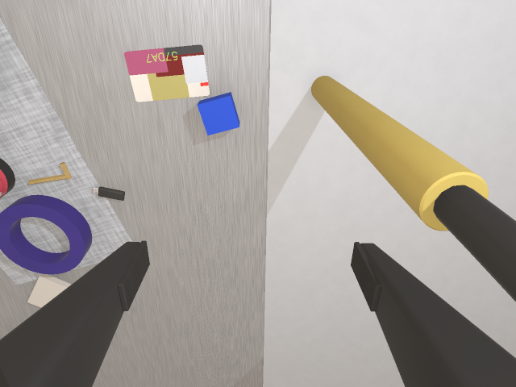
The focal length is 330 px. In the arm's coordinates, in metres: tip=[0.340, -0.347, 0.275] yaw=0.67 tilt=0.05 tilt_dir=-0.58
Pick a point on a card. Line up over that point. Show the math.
Card: pixel (168, 72)
Going straight down, the gripper lands at: (248, 105)
Error right in the picture ≈ -0.089 m
Error up in the picture ≈ 0.035 m
Picture right, in the arm's axes = (cos(yaw), sin(yaw)) = (cos(0.67), sin(0.67)) = (0.784, 0.621)
Picture up, in the arm's axes = (-sin(yaw), cos(yaw)) = (-0.621, 0.784)
Move = error right * picture right + error up * picture up = -0.089 * (0.784, 0.621) + 0.035 * (-0.621, 0.784) = (-0.092, -0.028) m
Target = tip + move = (0.340, -0.347) + (-0.092, -0.028) = (0.248, -0.375) m
Distance to move = sqrt((-0.092)^2 + (-0.028)^2) = 0.096 m
Lined up to begin with (within 0.02 m)? 0.096 >= 0.02, so no
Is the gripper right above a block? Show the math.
Block: pixel (218, 114)
Going straight down, the gripper lands at: (248, 105)
Error right in the picture ≈ -0.033 m
Error up in the picture ≈ -0.005 m
Picture right, in the arm's axes = (cos(yaw), sin(yaw)) = (cos(0.67), sin(0.67)) = (0.784, 0.621)
Picture up, in the arm's axes = (-sin(yaw), cos(yaw)) = (-0.621, 0.784)
Move = error right * picture right + error up * picture up = -0.033 * (0.784, 0.621) + (-0.005) * (-0.621, 0.784) = (-0.023, -0.024) m
Target = tip + move = (0.340, -0.347) + (-0.023, -0.024) = (0.317, -0.371) m
Distance to move = sqrt((-0.023)^2 + (-0.024)^2) = 0.033 m
Lined up (within 0.02 m)? 0.033 >= 0.02, so no
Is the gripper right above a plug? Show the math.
Plug: pixel (110, 193)
Going straight down, the gripper lands at: (248, 105)
Error right in the picture ≈ -0.178 m
Error up in the picture ≈ -0.113 m
Picture right, in the arm's axes = (cos(yaw), sin(yaw)) = (cos(0.67), sin(0.67)) = (0.784, 0.621)
Picture up, in the arm's axes = (-sin(yaw), cos(yaw)) = (-0.621, 0.784)
Move = error right * picture right + error up * picture up = -0.178 * (0.784, 0.621) + (-0.113) * (-0.621, 0.784) = (-0.069, -0.199) m
Target = tip + move = (0.340, -0.347) + (-0.069, -0.199) = (0.271, -0.546) m
Distance to move = sqrt((-0.069)^2 + (-0.199)^2) = 0.211 m
Lined up (within 0.02 m)? 0.211 >= 0.02, so no
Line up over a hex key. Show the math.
Hex key: pixel (53, 177)
Going straight down, the gripper lands at: (248, 105)
Error right in the picture ≈ -0.246 m
Error up in the picture ≈ -0.091 m
Picture right, in the arm's axes = (cos(yaw), sin(yaw)) = (cos(0.67), sin(0.67)) = (0.784, 0.621)
Picture up, in the arm's axes = (-sin(yaw), cos(yaw)) = (-0.621, 0.784)
Move = error right * picture right + error up * picture up = -0.246 * (0.784, 0.621) + (-0.091) * (-0.621, 0.784) = (-0.136, -0.224) m
Target = tip + move = (0.340, -0.347) + (-0.136, -0.224) = (0.204, -0.571) m
Distance to move = sqrt((-0.136)^2 + (-0.224)^2) = 0.262 m
Lined up to begin with (within 0.02 m)? 0.262 >= 0.02, so no
